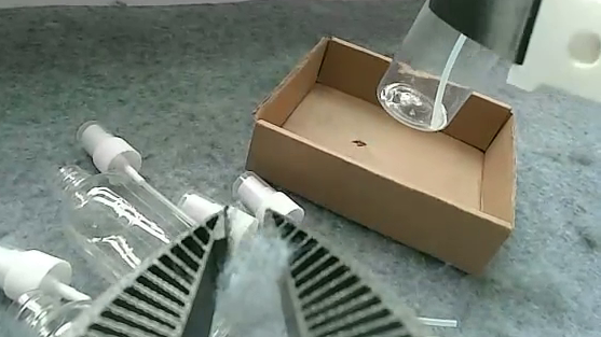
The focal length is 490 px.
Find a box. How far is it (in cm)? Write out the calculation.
Location: (364, 187)
Edges: (273, 92), (515, 201)
Apparent span = √((515 - 273)² + (201 - 92)²) = 265 px
Physical span ≈ 15.7 cm
Depth = focal length · physical span / apparent span = 490 · 15.7 / 265 = 29.0 cm
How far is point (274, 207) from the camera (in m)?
0.267
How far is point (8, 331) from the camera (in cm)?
20.0
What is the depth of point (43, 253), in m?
0.213
